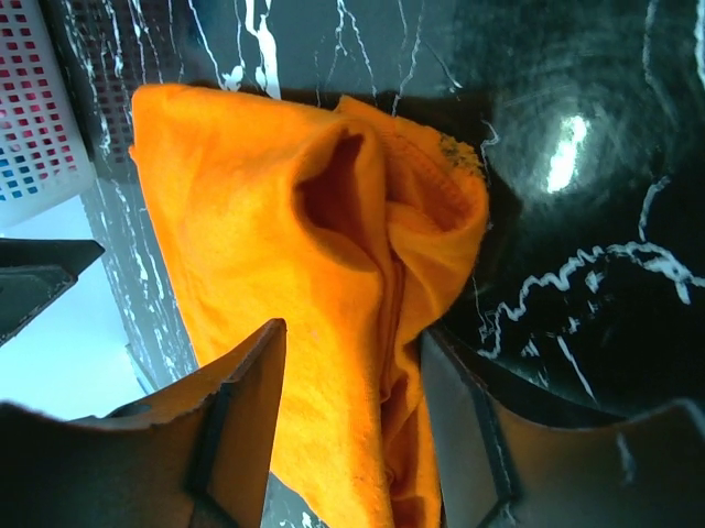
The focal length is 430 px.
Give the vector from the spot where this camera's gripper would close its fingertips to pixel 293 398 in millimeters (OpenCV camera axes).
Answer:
(-26, 39, 42)

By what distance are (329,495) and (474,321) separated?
0.116 metres

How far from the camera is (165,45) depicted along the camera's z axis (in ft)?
0.754

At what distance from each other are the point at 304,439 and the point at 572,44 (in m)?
0.178

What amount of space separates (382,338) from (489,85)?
0.246 ft

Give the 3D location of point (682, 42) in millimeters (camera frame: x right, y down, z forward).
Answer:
(57, -40, 75)

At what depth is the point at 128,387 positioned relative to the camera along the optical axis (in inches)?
34.88

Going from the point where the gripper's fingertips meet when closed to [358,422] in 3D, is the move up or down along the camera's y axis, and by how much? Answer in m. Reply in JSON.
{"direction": "down", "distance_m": 0.034}

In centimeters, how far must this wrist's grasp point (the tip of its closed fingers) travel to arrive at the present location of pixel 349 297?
2.7

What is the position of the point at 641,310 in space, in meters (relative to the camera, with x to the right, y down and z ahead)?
(0.064, 0.009, 0.096)

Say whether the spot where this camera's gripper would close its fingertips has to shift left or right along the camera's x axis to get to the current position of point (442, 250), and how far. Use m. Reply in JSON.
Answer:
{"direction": "right", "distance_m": 0.024}

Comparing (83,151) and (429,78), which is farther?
(83,151)

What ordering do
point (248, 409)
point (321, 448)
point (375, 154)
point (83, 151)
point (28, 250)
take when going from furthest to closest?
1. point (83, 151)
2. point (28, 250)
3. point (321, 448)
4. point (375, 154)
5. point (248, 409)

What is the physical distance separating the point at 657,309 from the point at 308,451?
0.155 m

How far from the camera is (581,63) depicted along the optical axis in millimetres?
88

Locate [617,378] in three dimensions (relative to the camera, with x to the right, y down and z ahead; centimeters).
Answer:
(6.4, 2.7, 10.5)

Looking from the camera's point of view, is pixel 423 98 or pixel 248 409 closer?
pixel 248 409

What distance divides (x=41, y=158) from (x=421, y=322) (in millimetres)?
458

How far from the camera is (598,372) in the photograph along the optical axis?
4.28 inches

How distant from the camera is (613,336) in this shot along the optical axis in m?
0.103

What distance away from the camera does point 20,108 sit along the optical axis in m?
0.393

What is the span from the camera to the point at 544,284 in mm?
112

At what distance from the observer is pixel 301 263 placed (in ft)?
0.445

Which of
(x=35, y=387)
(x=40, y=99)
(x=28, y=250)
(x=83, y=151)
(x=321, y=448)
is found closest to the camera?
(x=321, y=448)

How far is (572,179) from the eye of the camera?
0.097 m

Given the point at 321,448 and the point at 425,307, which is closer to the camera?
the point at 425,307

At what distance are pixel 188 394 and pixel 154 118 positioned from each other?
177 mm
